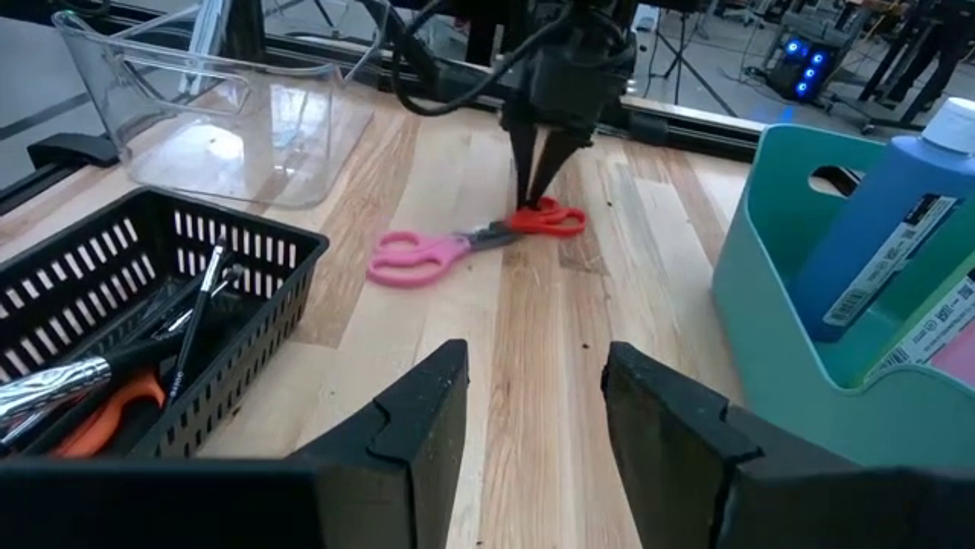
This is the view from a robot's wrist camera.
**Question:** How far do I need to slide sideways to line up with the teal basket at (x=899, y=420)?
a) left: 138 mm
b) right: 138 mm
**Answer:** b

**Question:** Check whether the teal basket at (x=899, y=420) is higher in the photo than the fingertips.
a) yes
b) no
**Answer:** b

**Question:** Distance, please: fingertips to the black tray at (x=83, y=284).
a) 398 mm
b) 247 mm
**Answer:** b

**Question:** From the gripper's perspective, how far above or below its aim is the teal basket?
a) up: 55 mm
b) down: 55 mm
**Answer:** b

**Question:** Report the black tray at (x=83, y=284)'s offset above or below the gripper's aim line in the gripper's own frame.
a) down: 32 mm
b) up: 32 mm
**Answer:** a

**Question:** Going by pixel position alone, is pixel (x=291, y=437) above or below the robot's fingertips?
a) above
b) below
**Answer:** b

